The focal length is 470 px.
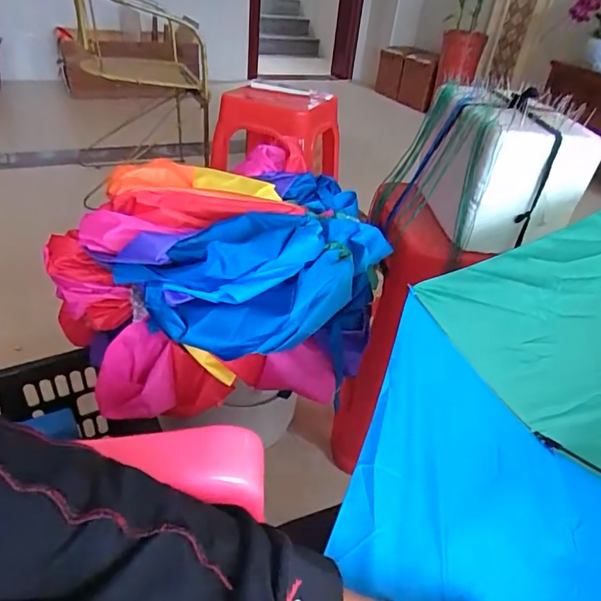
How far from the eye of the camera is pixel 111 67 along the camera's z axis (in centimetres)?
145.8

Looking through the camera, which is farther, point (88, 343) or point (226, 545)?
point (88, 343)

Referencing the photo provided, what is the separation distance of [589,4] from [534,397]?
84.27 inches

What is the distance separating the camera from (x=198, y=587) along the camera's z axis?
0.279 meters

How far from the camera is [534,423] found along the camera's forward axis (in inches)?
19.50

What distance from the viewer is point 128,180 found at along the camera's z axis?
713 mm

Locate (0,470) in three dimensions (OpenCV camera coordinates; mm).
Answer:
(-144, 81, 224)

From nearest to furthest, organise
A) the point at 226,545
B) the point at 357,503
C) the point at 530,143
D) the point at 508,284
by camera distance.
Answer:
the point at 226,545 < the point at 357,503 < the point at 508,284 < the point at 530,143

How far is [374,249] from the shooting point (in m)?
0.709

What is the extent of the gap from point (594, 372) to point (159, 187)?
2.032 feet

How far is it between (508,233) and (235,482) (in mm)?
545

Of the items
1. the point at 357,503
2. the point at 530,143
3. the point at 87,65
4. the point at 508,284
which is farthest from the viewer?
the point at 87,65

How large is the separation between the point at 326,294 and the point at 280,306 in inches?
2.46

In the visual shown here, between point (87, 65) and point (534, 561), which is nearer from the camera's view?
point (534, 561)

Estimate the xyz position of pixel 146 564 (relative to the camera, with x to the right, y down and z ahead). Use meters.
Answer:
(-0.088, 0.151, 0.267)

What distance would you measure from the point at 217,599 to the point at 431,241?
0.591m

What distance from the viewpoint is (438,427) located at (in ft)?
1.474

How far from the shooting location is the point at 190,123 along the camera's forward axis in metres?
1.761

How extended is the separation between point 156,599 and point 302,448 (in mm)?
722

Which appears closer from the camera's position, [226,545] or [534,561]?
[226,545]

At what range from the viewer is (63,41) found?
2255 mm

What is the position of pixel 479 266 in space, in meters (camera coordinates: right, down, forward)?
(0.193, -0.036, 0.505)

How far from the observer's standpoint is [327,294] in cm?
61.3
